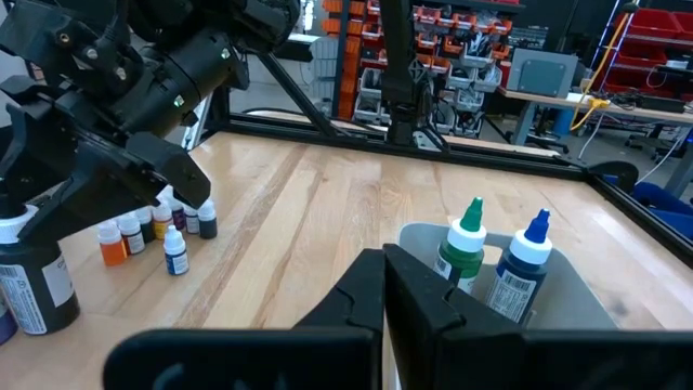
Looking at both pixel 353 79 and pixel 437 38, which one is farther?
pixel 353 79

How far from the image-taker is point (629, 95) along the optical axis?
2.162 metres

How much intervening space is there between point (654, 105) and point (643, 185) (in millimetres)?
553

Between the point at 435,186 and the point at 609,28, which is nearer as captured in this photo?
the point at 435,186

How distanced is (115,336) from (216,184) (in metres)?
0.262

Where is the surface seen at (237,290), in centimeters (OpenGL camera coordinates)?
(-10.1, -8.7, -32.2)

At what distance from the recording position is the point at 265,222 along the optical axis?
427 millimetres

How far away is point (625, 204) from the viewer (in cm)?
56.9

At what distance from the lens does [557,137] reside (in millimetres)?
3541

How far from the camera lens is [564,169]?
66.7 cm

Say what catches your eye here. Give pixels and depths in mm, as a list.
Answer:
- blue-tipped bottle (523, 265): 264 mm
- green-tipped bottle (463, 251): 269 mm

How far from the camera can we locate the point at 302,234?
0.412m

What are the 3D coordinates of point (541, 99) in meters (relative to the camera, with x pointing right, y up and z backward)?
(1.127, 0.565, -2.029)

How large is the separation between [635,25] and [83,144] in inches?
186.20

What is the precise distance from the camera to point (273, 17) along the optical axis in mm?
299

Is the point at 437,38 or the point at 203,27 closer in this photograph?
the point at 203,27

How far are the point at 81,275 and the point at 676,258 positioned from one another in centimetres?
68.8

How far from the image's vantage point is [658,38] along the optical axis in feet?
11.216
